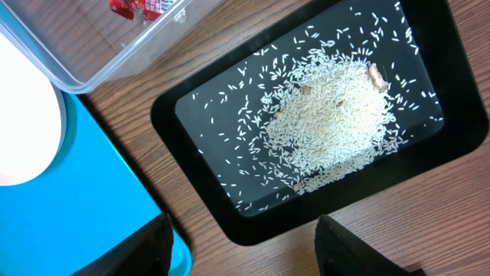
In the left-right direction, how far is the black tray at pixel (448,141) from the fingers? In metres, please.
0.212 metres right
